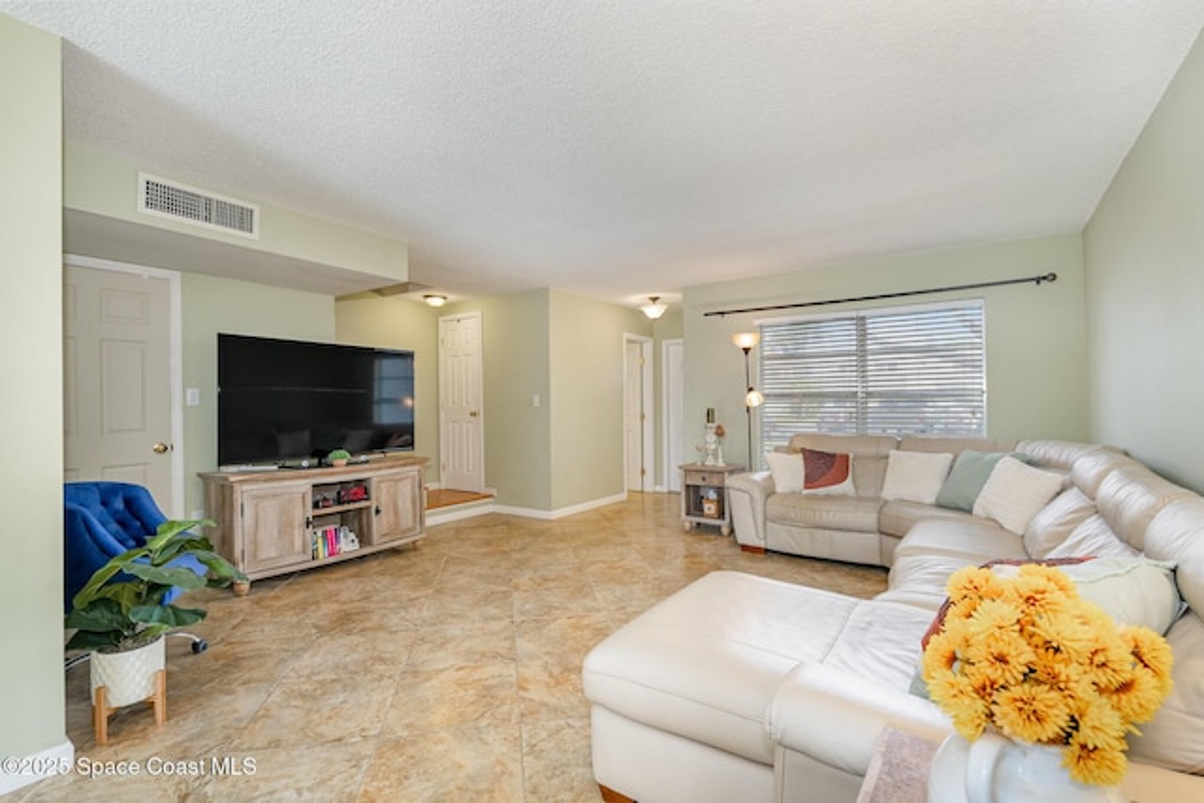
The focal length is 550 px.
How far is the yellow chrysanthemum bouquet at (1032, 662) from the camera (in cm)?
73.2
